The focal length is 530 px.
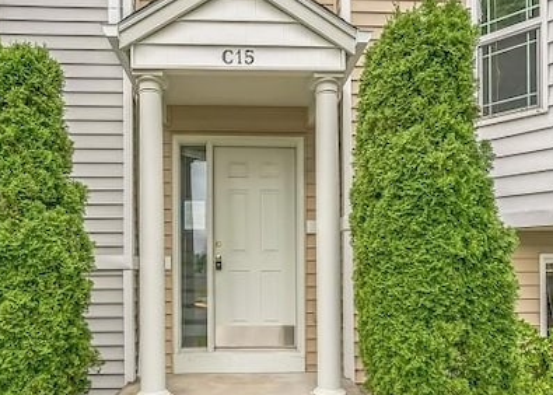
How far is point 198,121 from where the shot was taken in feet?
16.3

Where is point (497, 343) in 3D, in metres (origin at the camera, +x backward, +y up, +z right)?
(-3.33, -0.90, 1.35)

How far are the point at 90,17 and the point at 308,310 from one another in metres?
3.30

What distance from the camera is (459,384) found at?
3.25 m

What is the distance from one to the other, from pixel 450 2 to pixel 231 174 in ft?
8.07

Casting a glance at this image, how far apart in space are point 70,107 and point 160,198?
1.46 metres

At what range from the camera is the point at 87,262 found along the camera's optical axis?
352 cm

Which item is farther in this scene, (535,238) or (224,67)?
(535,238)

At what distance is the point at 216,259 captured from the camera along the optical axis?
16.6 feet

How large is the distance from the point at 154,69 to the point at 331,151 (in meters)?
1.37

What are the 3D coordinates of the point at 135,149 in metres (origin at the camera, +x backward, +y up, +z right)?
(-4.69, 0.43, -1.26)

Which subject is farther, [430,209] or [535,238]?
[535,238]

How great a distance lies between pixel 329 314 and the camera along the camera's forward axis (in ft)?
12.4

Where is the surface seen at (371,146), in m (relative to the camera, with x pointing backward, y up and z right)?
(-3.66, 0.35, 0.64)

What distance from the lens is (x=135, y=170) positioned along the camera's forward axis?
186 inches

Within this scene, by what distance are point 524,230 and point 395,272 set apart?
186 centimetres

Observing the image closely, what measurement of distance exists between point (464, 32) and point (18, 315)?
129 inches

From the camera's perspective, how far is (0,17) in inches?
180

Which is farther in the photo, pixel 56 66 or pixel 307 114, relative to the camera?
pixel 307 114

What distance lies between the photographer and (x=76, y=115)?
459 centimetres

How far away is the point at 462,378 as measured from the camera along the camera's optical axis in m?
3.30
